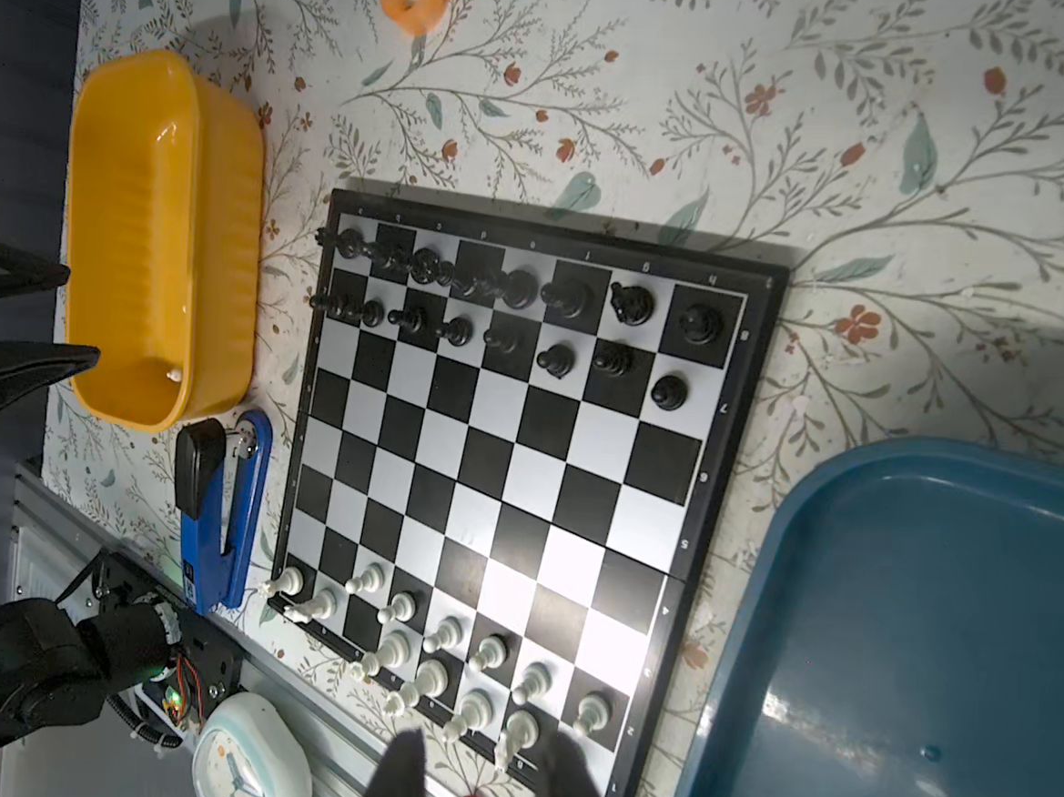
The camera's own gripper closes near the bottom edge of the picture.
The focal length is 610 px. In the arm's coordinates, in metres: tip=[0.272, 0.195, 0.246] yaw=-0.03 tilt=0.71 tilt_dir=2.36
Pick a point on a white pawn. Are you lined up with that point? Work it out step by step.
White pawn: at (534, 683)
Going straight down, the gripper lands at: (736, 524)
Gap right in the image ≈ -0.099 m
Gap up in the image ≈ -0.084 m
Image right, in the arm's axes = (cos(yaw), sin(yaw)) = (cos(-0.03), sin(-0.03)) = (1.000, -0.030)
Image up, in the arm's axes = (-sin(yaw), cos(yaw)) = (0.030, 1.000)
Move = gap right × image right + gap up × image up = -0.099 × (1.000, -0.030) + (-0.084) × (0.030, 1.000) = (-0.102, -0.081) m
Target = tip + move = (0.272, 0.195) + (-0.102, -0.081) = (0.170, 0.114) m
Length of the move = √((-0.102)² + (-0.081)²) = 0.130 m
Lined up (within 0.02 m)? 0.130 ≥ 0.02, so no
